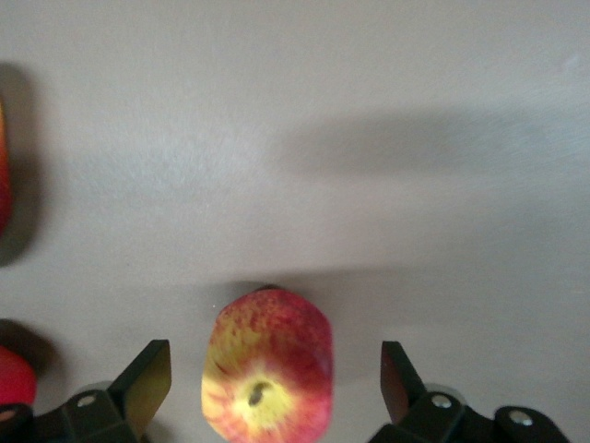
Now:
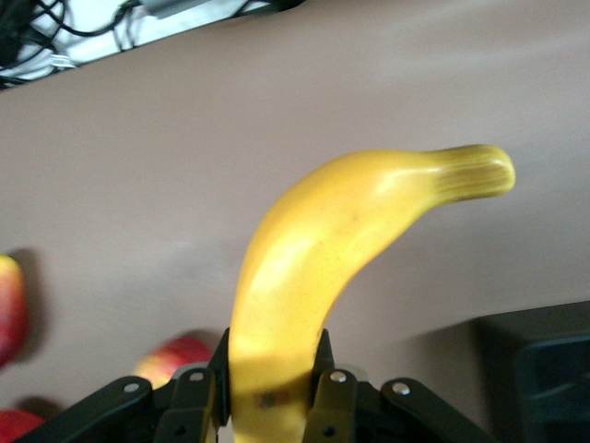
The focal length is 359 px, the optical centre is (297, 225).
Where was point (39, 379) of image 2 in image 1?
[24, 299]
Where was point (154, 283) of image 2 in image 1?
[246, 183]
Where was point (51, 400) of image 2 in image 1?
[42, 334]
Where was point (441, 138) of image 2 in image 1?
out of view
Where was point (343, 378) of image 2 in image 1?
on the gripper
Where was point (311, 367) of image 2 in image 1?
moved
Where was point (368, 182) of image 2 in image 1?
out of view
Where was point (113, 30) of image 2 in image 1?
out of view
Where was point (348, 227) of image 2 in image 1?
out of view
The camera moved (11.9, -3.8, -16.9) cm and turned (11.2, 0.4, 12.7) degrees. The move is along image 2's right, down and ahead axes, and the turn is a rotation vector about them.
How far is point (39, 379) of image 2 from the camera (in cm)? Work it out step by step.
In image 1: (24, 299)
Lens distortion: small
Without the rotation = (24, 299) rotated by (-11.2, -0.4, -12.7) degrees = (31, 442)
Parallax in y = 442 - 379 = 63 px
Pixels from centre = 442 - 225 = 217 px
Depth = (focal length × move down - pixels from centre × move ahead) / parallax = (359 × (-3.8) - 217 × (-16.9)) / 63 = (-1364.2 - (-3667.3)) / 63 = 2303.1 / 63 = 36.6 cm
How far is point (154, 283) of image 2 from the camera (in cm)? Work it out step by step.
In image 1: (246, 183)
Lens distortion: small
Without the rotation = (246, 183) rotated by (-11.2, -0.4, -12.7) degrees = (243, 265)
Parallax in x = 243 - 154 = 89 px
Pixels from centre = 243 - 297 = -54 px
Depth = (focal length × move right - pixels from centre × move ahead) / parallax = (359 × 11.9 - (-54) × (-16.9)) / 89 = (4272.1 - 912.6) / 89 = 3359.5 / 89 = 37.7 cm
